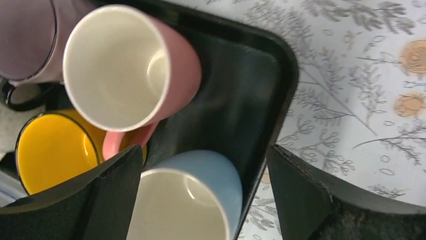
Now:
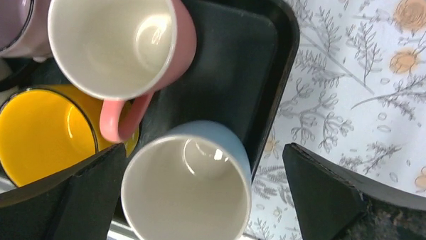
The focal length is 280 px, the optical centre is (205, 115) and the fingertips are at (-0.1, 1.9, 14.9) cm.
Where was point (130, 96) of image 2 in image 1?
[128, 130]
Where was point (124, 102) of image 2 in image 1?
[124, 133]
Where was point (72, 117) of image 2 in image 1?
[85, 139]
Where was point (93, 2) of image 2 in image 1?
[104, 41]
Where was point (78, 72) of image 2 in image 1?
[86, 104]
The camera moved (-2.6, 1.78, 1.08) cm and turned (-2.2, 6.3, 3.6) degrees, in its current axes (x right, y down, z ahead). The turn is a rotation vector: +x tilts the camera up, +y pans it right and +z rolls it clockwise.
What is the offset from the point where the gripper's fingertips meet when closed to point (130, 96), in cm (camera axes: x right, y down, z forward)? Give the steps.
Same point in image 1: (128, 130)
Lens distortion: small
Corrected for the turn = (128, 130) rotated by (2.2, -6.3, -3.6) degrees = (95, 126)
Shift in x = 95 - 130 = -35 px
Pixels from centre = 95 - 205 = -110 px
Depth = (focal length · move right - pixels from centre · move ahead) / shift = (280 · (-2.6) - (-110) · 1.08) / (-35) = (-728 - (-118.8)) / (-35) = -609.2 / (-35) = 17.4 cm
Right of the camera = (x - centre x) · depth / focal length = (130 - 205) · 17.4 / 280 = -4.7 cm
Down from the camera = (y - centre y) · depth / focal length = (96 - 115) · 17.4 / 280 = -1.2 cm
From the fingertips = (right, down, depth) - fingertips = (-4.7, -1.2, 17.4) - (-0.1, 1.9, 14.9) = (-4.6, -3.1, 2.5) cm
Would the fingertips close on that exact spot? no
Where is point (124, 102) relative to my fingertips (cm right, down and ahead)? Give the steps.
Same point in image 1: (124, 133)
Lens distortion: small
Corrected for the turn = (124, 133) rotated by (2.2, -6.3, -3.6) degrees = (91, 129)
Shift in x = 91 - 124 = -33 px
Pixels from centre = 91 - 205 = -114 px
Depth = (focal length · move right - pixels from centre · move ahead) / shift = (280 · (-2.6) - (-114) · 1.08) / (-33) = (-728 - (-123.12)) / (-33) = -604.88 / (-33) = 18.3 cm
Right of the camera = (x - centre x) · depth / focal length = (124 - 205) · 18.3 / 280 = -5.3 cm
Down from the camera = (y - centre y) · depth / focal length = (102 - 115) · 18.3 / 280 = -0.8 cm
From the fingertips = (right, down, depth) - fingertips = (-5.3, -0.8, 18.3) - (-0.1, 1.9, 14.9) = (-5.2, -2.7, 3.4) cm
Would the fingertips close on that exact spot? no
